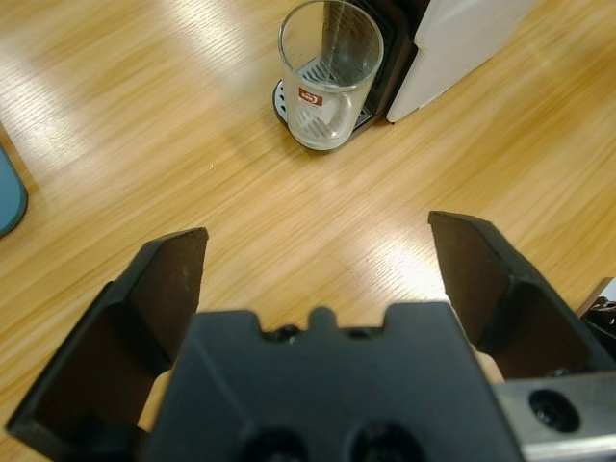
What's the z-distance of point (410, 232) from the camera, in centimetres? 29.0 centimetres
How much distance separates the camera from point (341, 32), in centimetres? 22.1 centimetres
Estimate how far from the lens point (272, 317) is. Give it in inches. 10.4 inches
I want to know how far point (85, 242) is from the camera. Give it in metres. 0.260 metres
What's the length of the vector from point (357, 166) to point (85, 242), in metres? 0.269 metres
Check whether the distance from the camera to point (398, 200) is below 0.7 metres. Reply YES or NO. YES
